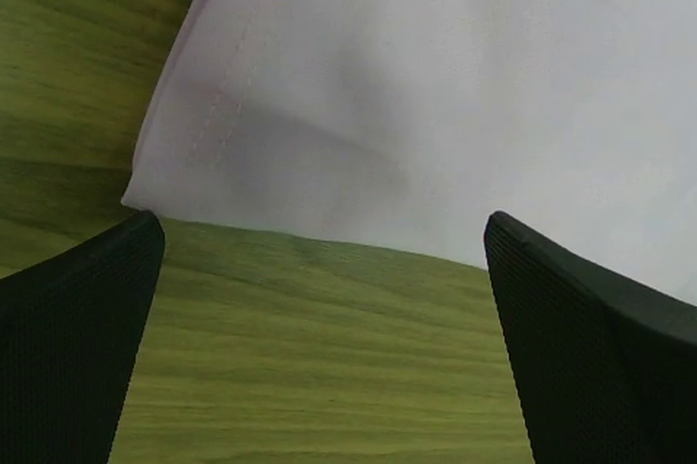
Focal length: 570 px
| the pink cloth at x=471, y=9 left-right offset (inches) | 1.7 to the right |
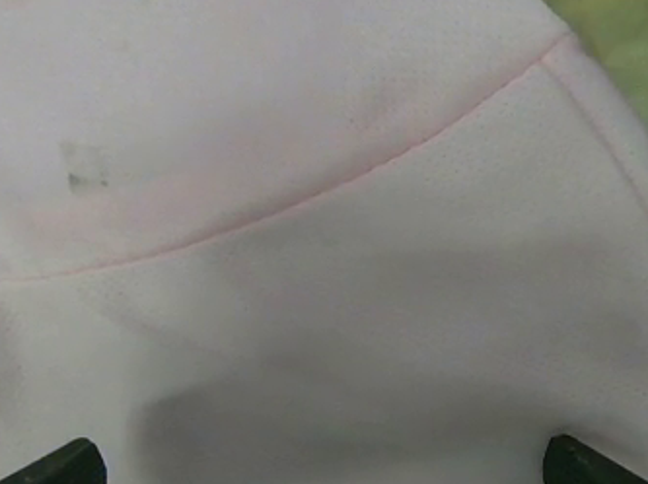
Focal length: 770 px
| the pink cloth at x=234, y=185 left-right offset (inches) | 0.6 to the left |
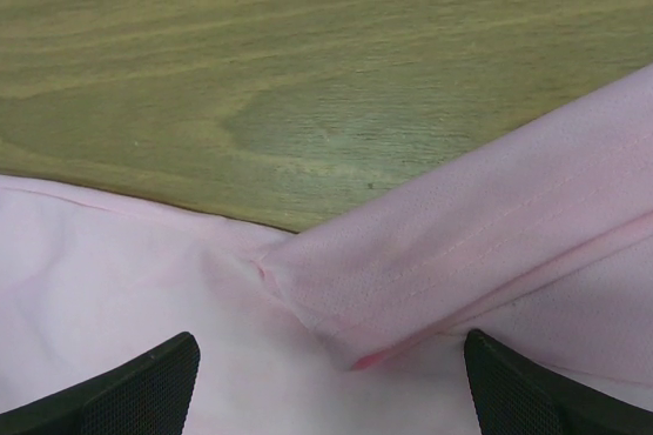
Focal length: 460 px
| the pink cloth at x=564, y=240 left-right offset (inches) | 2.8 to the right |
